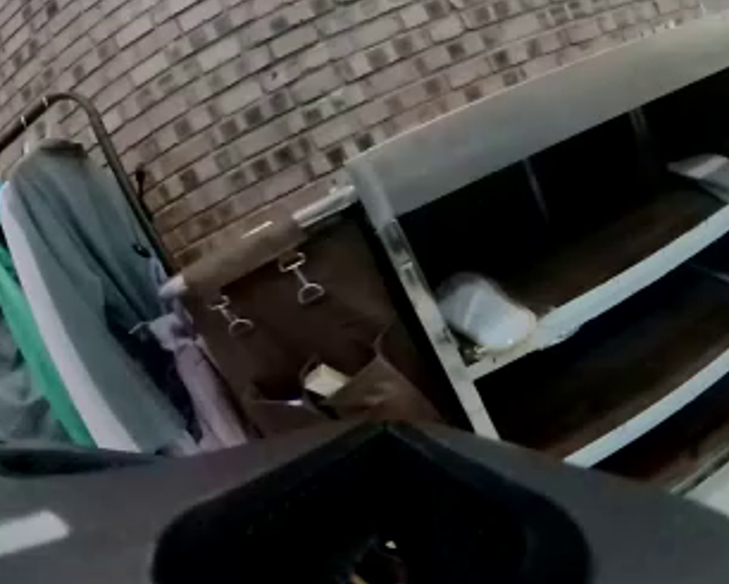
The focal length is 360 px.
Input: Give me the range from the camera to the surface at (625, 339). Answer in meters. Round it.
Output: 0.71 meters
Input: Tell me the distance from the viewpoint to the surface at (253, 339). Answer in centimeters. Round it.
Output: 47 centimeters
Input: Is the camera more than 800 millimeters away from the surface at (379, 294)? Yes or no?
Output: no
